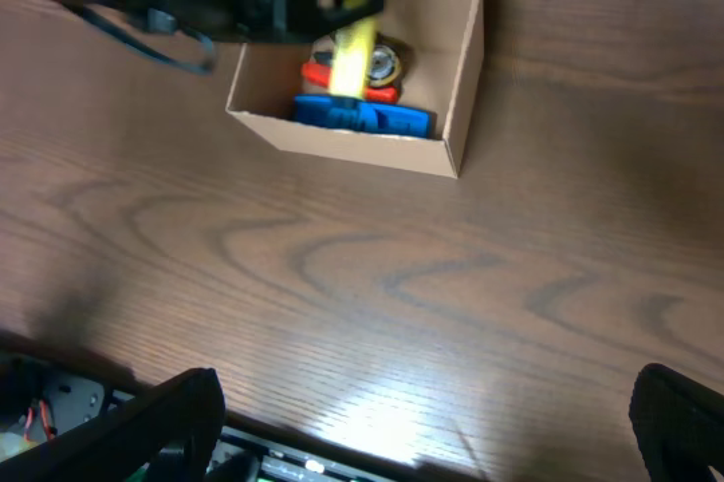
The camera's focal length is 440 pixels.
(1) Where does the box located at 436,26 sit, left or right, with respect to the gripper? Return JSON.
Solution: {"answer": "right"}
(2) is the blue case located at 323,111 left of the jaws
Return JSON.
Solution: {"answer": true}
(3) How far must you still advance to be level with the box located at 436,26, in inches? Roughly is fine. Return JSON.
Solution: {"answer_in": 17}
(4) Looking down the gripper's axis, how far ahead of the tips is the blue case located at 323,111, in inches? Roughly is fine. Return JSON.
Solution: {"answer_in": 15}
